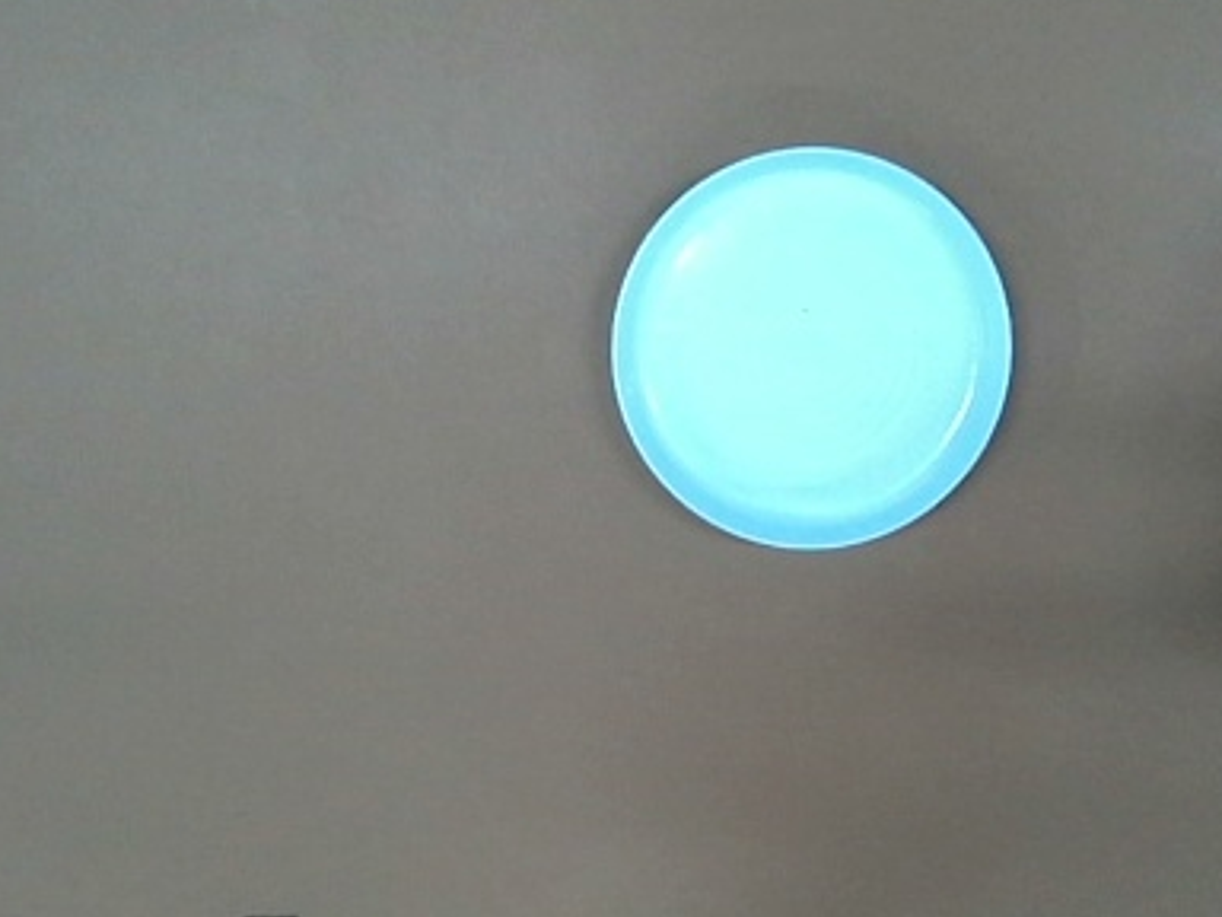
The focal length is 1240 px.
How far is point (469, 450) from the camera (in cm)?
60.7
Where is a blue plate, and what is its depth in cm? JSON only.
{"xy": [809, 313], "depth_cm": 58.4}
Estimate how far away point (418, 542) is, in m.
0.62
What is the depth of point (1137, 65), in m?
0.56
